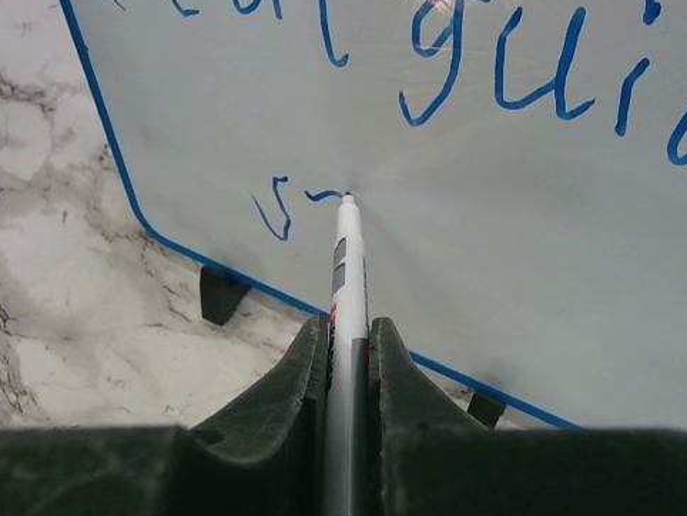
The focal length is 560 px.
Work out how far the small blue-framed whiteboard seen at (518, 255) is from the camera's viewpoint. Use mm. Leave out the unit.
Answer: 179
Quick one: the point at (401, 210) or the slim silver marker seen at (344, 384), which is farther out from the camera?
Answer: point at (401, 210)
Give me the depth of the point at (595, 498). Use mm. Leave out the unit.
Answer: 32
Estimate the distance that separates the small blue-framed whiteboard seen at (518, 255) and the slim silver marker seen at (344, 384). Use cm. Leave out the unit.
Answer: 8.8
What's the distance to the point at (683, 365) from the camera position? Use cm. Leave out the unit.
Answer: 17.0
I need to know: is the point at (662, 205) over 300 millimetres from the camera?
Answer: No.
